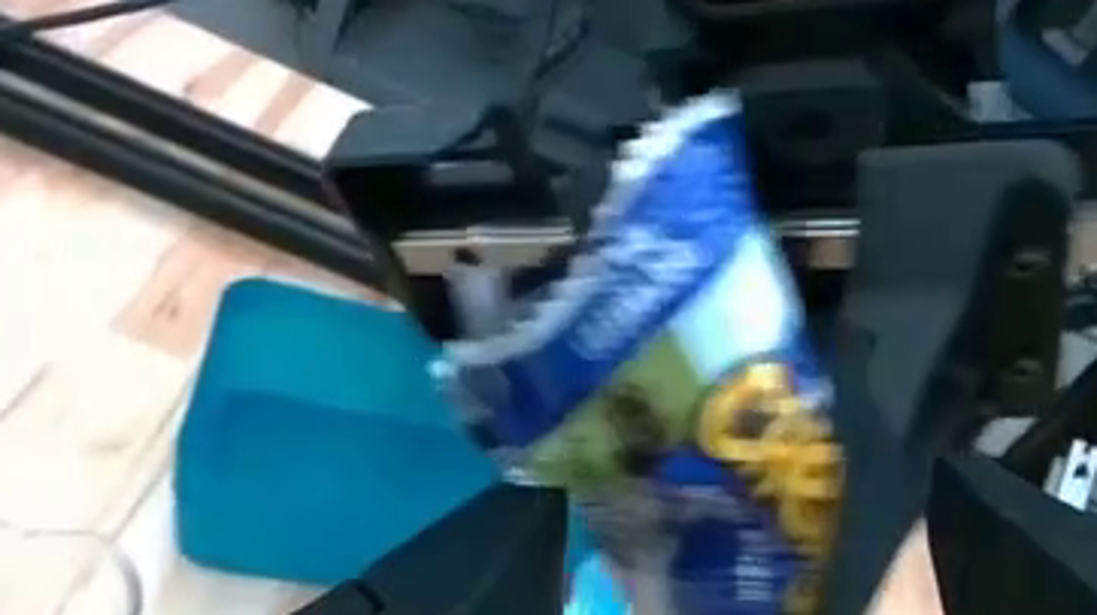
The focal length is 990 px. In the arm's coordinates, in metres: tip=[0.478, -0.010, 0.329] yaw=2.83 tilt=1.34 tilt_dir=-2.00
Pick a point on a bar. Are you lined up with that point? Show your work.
Bar: pixel (677, 386)
Spot straight below the gripper: (758, 505)
Error right in the picture: about -0.016 m
Error up in the picture: about -0.004 m
Picture right, in the arm's axes = (cos(yaw), sin(yaw)) = (cos(2.83), sin(2.83)) = (-0.952, 0.307)
Picture up, in the arm's axes = (-sin(yaw), cos(yaw)) = (-0.307, -0.952)
Move = error right * picture right + error up * picture up = -0.016 * (-0.952, 0.307) + (-0.004) * (-0.307, -0.952) = (0.016, -0.001) m
New position = tip + move = (0.478, -0.010) + (0.016, -0.001) = (0.494, -0.011) m
Distance to move = sqrt(0.016^2 + (-0.001)^2) = 0.016 m
Lined up (within 0.02 m)? 0.016 < 0.02, so yes
